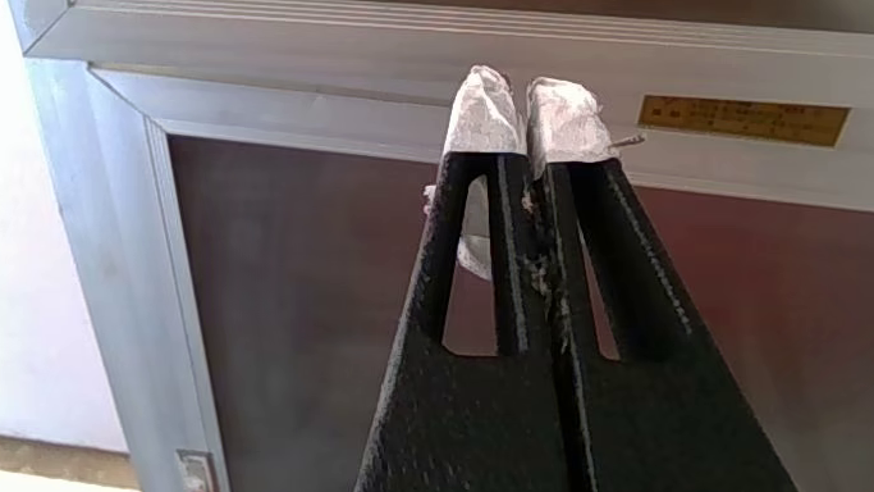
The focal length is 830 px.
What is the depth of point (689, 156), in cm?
37.8
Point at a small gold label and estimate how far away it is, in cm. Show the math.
Pixel: (742, 121)
Opposite edges: (639, 114), (843, 128)
Size in the image = √((843 − 639)² + (128 − 114)²) = 204 px
True size ≈ 9.0 cm
Depth = focal length × true size / size in the image = 830 × 9.0 / 204 = 36.6 cm
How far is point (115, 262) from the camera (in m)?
0.471
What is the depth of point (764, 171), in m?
0.377
